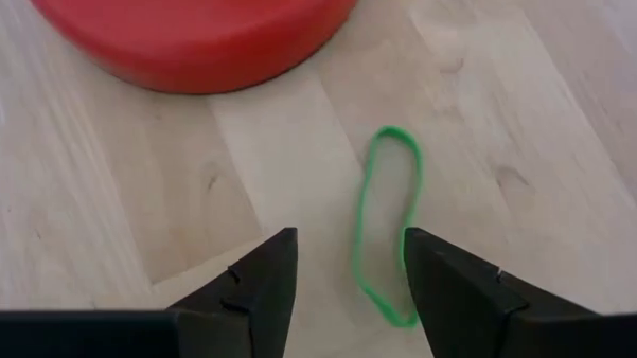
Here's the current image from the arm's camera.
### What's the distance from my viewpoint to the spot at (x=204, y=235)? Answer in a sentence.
The depth at the spot at (x=204, y=235) is 0.137 metres.

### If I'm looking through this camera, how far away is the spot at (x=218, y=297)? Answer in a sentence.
The spot at (x=218, y=297) sits 0.063 metres from the camera.

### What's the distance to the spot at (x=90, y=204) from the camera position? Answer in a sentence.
The image puts the spot at (x=90, y=204) at a depth of 0.138 metres.

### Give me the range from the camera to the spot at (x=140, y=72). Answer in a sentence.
The depth of the spot at (x=140, y=72) is 0.130 metres.

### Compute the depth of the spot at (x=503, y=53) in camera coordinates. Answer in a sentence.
Judging by eye, the spot at (x=503, y=53) is 0.150 metres from the camera.

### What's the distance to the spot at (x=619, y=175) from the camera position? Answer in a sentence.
The spot at (x=619, y=175) lies at roughly 0.141 metres from the camera.

